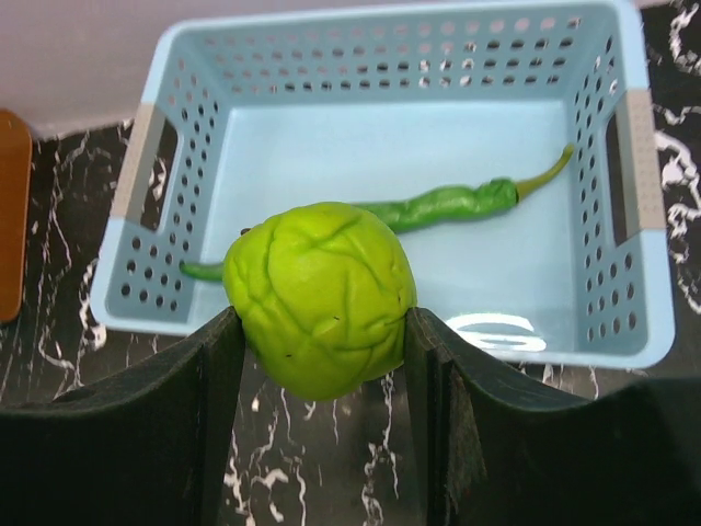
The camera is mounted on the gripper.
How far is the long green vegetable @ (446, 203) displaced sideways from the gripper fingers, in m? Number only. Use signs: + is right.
+0.073

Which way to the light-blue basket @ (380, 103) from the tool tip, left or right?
right

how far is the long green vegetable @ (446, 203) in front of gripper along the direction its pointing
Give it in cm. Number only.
13.1

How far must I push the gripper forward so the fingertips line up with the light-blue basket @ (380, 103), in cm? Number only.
23.2

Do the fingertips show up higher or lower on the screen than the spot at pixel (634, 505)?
higher

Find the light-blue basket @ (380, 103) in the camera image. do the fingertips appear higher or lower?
lower

